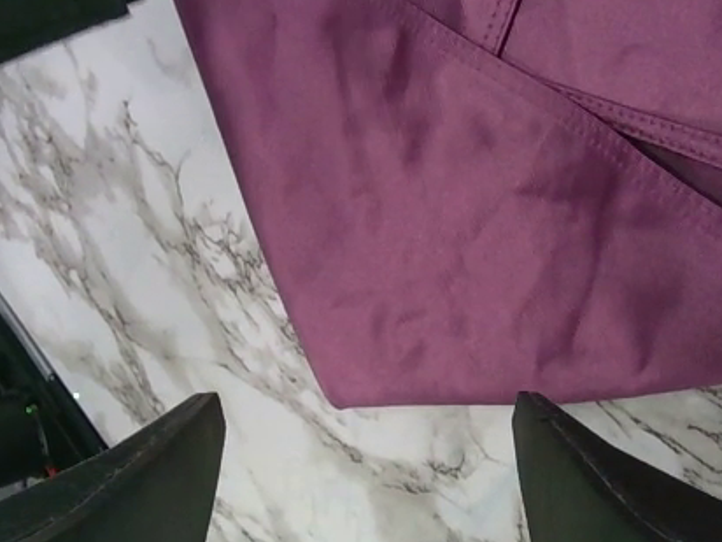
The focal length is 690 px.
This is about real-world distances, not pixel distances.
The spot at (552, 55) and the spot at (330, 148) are 9 centimeters apart.
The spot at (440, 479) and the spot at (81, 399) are 30 centimeters apart.
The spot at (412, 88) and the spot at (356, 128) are 3 centimeters apart.
